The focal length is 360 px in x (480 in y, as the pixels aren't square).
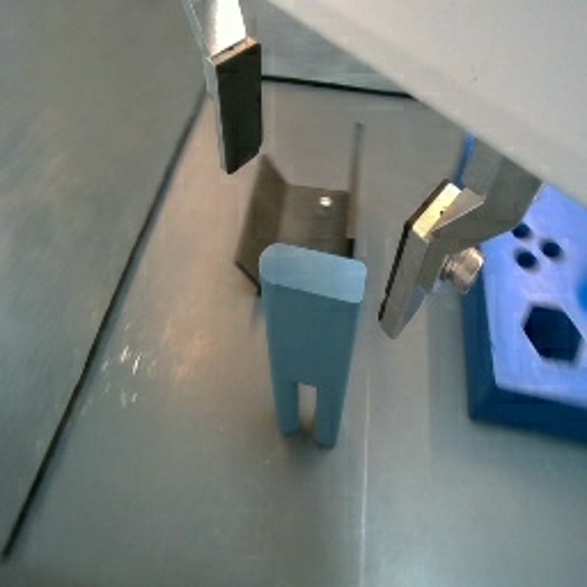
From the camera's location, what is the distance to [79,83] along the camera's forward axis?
0.383 meters

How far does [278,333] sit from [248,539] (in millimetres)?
133

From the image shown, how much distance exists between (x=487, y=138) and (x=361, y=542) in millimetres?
246

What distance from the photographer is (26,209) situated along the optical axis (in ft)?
1.036

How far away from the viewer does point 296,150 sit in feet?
1.502

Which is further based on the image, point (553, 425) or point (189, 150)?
point (189, 150)

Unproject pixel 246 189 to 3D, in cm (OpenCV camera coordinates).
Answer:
(-4.8, -9.5, 42.8)

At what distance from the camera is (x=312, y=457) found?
0.285 meters

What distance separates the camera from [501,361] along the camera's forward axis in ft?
0.860

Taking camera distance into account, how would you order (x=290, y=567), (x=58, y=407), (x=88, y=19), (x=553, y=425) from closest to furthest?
(x=290, y=567) < (x=553, y=425) < (x=58, y=407) < (x=88, y=19)

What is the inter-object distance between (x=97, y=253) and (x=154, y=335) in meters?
0.085

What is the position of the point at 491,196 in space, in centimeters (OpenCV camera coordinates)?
(5.0, -1.8, 8.7)

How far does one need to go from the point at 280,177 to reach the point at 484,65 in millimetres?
358

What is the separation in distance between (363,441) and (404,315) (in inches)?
7.42

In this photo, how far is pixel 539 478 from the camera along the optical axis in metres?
0.272

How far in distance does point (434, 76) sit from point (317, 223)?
32.2cm

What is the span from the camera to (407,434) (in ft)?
0.955

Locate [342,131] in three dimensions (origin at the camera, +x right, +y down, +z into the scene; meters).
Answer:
(0.074, -0.162, 0.472)

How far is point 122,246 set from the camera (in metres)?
0.369

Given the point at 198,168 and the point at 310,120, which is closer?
the point at 198,168

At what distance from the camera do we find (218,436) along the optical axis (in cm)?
29.4

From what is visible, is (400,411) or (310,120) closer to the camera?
(400,411)

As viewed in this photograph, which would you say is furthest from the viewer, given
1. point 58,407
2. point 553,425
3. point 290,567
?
point 58,407
